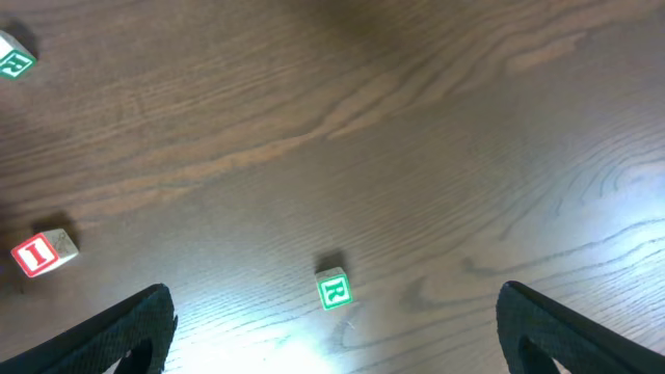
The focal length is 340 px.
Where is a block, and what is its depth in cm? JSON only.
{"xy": [49, 249], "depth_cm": 30.0}
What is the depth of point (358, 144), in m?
0.370
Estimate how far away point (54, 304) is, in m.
0.328
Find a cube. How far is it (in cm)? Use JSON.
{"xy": [17, 60], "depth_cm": 30.9}
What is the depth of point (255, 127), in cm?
35.5
